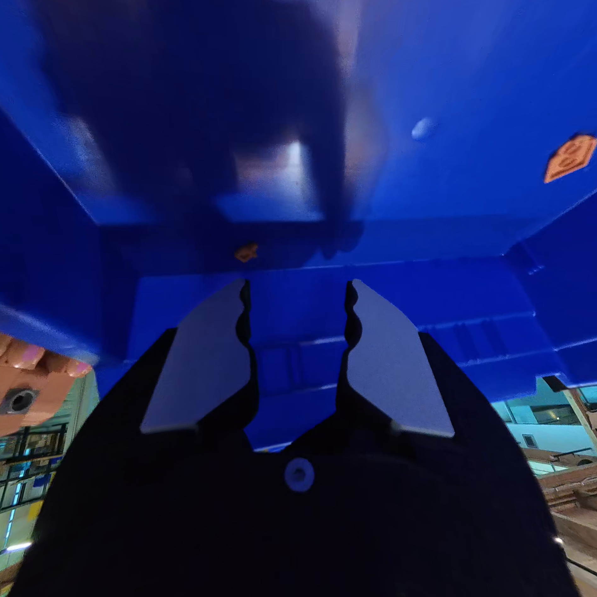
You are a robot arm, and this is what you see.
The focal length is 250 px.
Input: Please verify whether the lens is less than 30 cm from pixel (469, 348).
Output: yes
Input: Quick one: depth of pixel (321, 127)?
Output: 8.7 cm
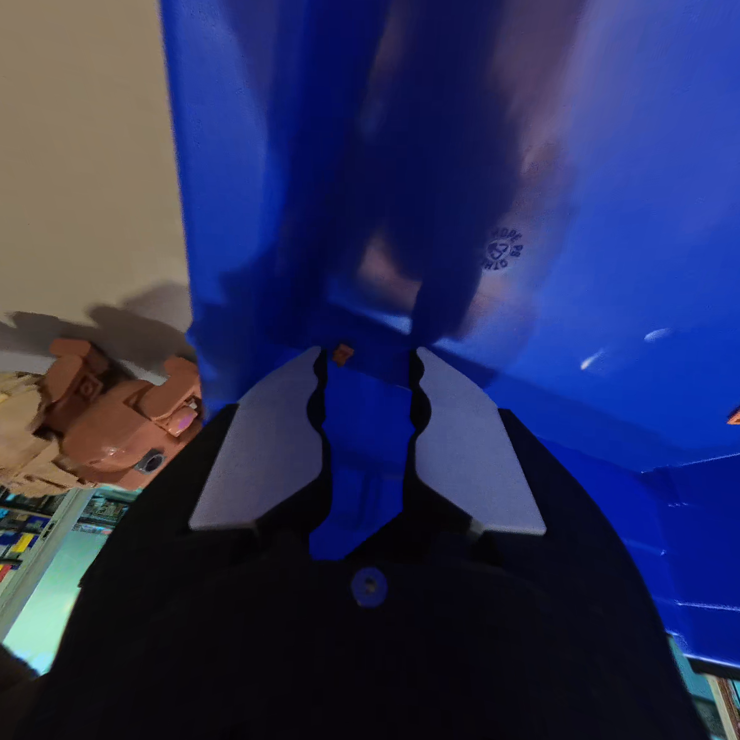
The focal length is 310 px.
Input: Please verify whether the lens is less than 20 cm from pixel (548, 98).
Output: yes
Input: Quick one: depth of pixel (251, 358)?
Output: 9.0 cm
